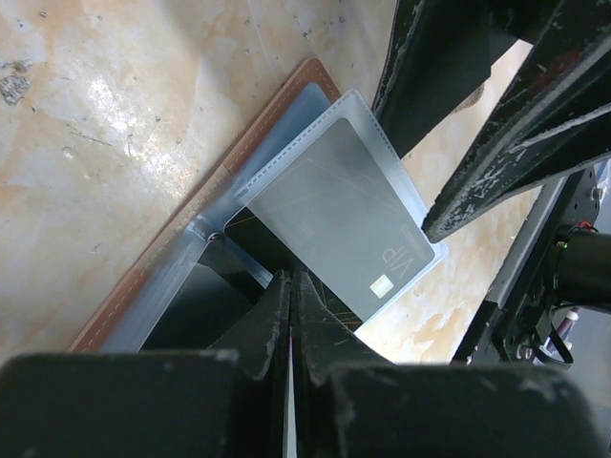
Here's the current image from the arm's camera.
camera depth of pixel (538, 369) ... 3 cm
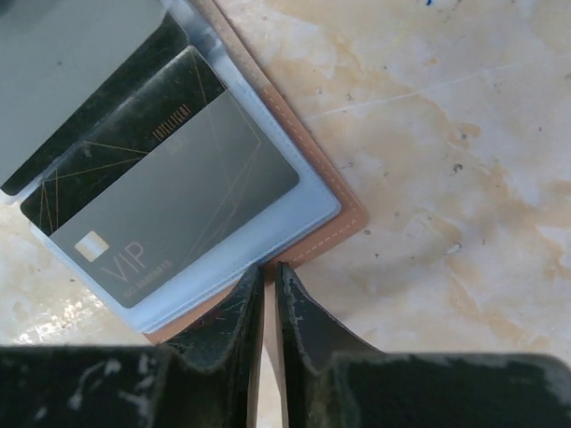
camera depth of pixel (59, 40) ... 11 cm
